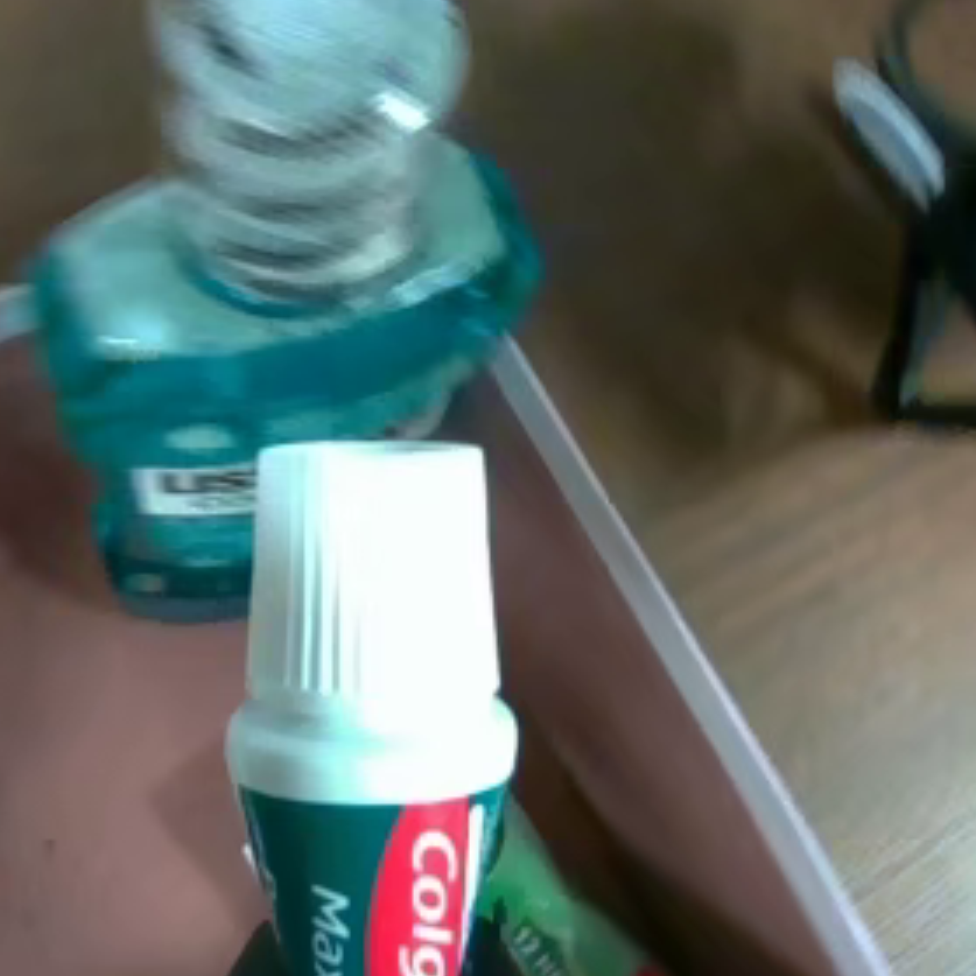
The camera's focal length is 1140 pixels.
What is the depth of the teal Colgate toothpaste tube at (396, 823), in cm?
7.8
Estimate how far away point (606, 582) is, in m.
0.217
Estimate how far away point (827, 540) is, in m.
0.309
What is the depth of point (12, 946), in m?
0.254
